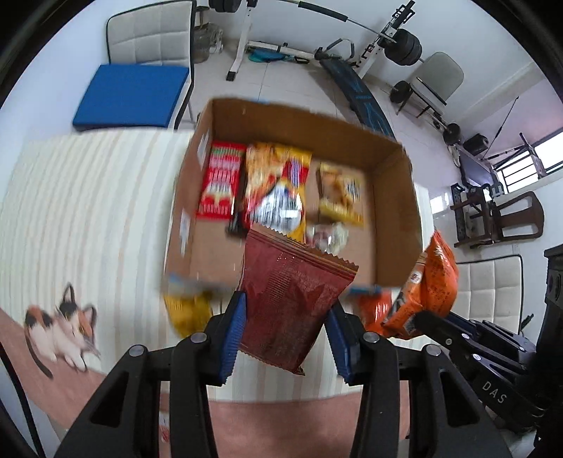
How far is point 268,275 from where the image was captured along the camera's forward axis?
0.108 meters

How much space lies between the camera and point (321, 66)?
5.039 feet

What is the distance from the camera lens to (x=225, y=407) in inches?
11.07

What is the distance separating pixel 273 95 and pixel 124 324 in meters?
1.579

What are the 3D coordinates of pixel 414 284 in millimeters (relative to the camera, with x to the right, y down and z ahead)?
(99, 35, 139)

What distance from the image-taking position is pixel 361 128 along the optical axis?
11.64 inches

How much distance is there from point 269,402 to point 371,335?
34.5 cm

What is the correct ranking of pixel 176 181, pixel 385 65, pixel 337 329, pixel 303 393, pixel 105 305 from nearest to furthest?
pixel 337 329 < pixel 176 181 < pixel 105 305 < pixel 303 393 < pixel 385 65

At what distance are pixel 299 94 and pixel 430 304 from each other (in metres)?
1.689

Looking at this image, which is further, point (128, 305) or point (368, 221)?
point (368, 221)

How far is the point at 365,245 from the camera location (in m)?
0.368

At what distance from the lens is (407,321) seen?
0.432 ft

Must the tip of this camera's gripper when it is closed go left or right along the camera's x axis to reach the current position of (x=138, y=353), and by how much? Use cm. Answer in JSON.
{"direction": "left", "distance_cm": 5.5}

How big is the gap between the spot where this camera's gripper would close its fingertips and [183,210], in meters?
0.173

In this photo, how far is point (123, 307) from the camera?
275 millimetres

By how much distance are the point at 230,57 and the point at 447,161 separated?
7.787ft

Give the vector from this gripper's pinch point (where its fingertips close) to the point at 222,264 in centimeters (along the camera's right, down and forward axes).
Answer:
(-8.8, 0.4, 17.4)

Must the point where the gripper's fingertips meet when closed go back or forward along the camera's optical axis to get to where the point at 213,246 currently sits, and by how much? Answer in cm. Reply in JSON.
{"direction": "forward", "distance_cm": 17.6}

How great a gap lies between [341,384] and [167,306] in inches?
13.45

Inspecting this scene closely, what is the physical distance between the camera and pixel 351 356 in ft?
0.229

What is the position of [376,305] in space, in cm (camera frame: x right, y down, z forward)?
(16.3, 11.6, 33.9)

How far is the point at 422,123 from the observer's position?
5.726ft

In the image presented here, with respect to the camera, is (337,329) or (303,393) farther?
(303,393)

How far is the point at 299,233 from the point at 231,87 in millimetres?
1479

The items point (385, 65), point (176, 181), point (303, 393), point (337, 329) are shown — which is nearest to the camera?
point (337, 329)

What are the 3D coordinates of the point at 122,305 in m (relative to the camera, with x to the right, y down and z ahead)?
(-0.268, 0.112, 0.274)

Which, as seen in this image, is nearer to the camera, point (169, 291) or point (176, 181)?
point (176, 181)
